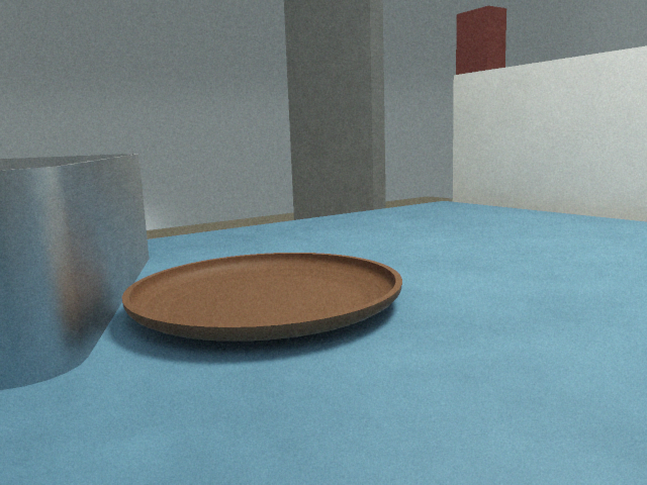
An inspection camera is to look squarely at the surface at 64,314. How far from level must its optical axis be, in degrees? 0
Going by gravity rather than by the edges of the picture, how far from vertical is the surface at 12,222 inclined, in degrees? 0
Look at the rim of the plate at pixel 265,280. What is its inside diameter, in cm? 17
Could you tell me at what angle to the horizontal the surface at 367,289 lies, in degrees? 16
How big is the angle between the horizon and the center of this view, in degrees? 11
